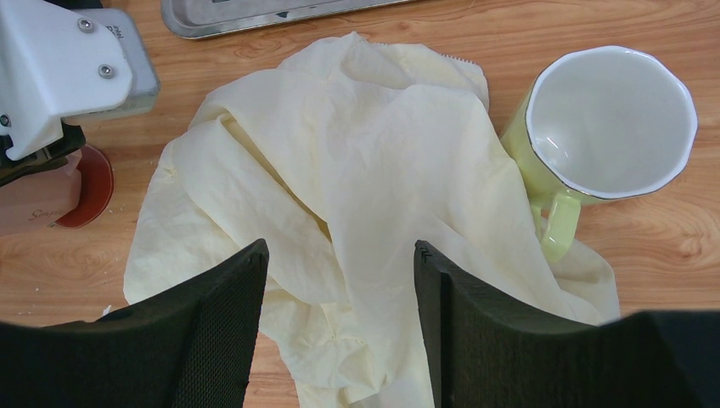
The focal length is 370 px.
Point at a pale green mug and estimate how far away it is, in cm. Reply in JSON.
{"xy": [599, 135], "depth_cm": 25.7}
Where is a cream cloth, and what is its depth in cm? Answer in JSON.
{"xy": [340, 148], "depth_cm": 22.1}
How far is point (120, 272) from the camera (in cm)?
33.1
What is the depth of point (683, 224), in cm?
28.0
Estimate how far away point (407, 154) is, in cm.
22.9
